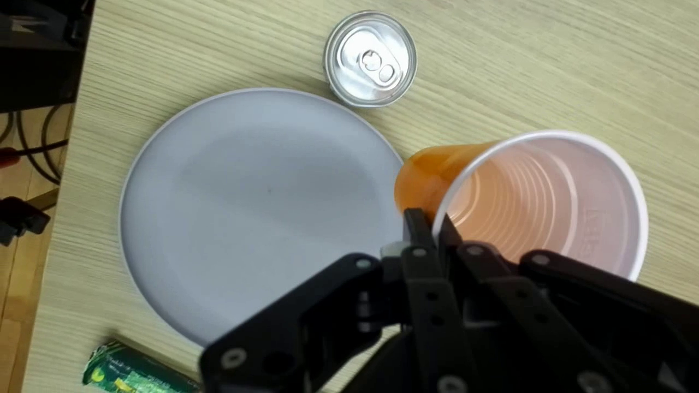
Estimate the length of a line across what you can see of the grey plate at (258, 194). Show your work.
Actual size ≈ 24.8 cm
Edges: (126, 263), (377, 131)
Size in pixels = √((377 - 126)² + (263 - 131)²) = 284 px
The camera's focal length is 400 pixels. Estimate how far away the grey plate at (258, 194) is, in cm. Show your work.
Depth = focal length × actual size / size in pixels = 400 × 24.8 / 284 = 34.9 cm
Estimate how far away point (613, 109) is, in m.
0.36
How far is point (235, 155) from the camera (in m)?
0.34
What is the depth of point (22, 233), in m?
0.38
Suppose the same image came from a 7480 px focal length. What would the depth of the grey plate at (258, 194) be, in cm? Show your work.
Depth = focal length × actual size / size in pixels = 7480 × 24.8 / 284 = 653.2 cm
